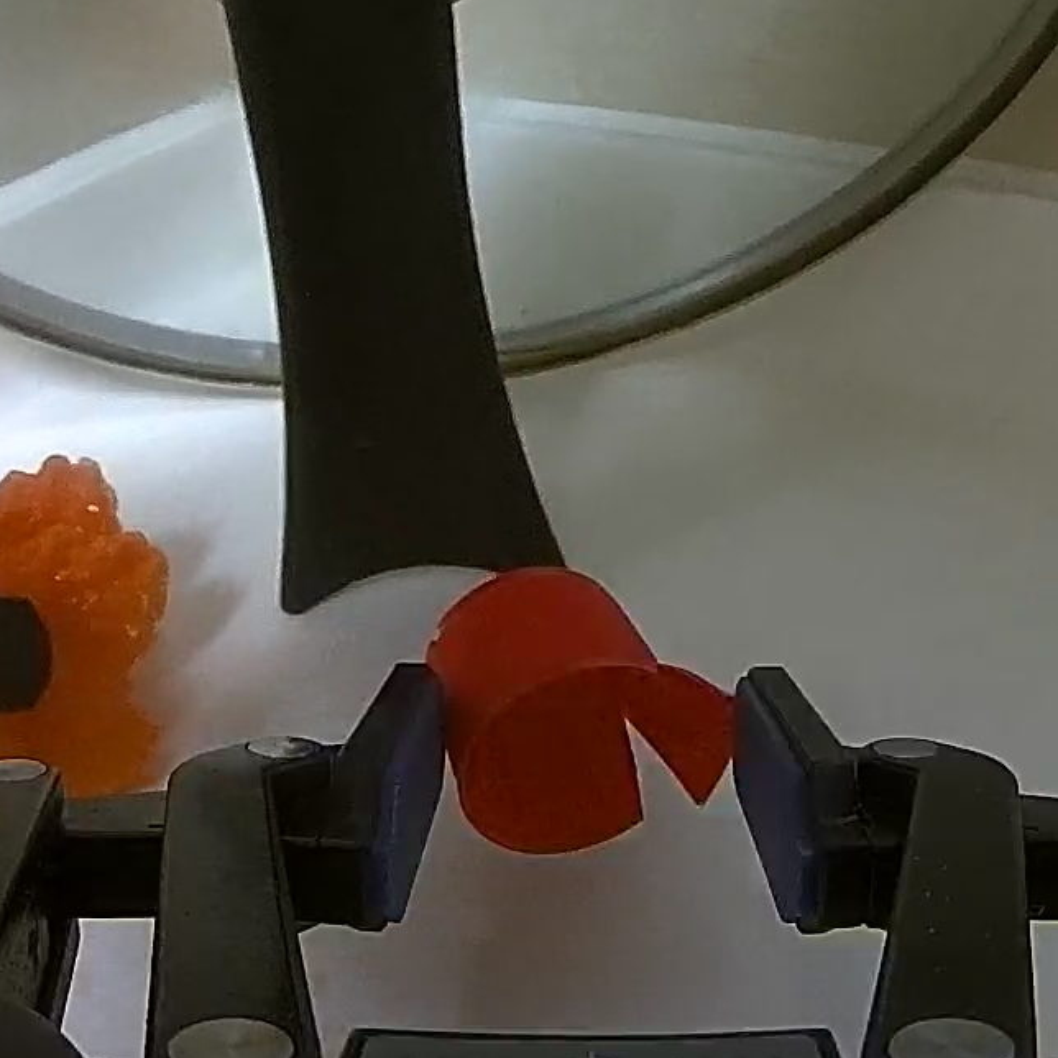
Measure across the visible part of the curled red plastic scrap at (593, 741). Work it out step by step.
Actual size ≈ 3.5 cm
Endpoints: (552, 566), (616, 837)
Size in pixels = √((616 − 552)² + (837 − 566)²) = 278 px
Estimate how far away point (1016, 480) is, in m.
0.277
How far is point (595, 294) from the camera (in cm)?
33.4
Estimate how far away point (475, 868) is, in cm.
19.0
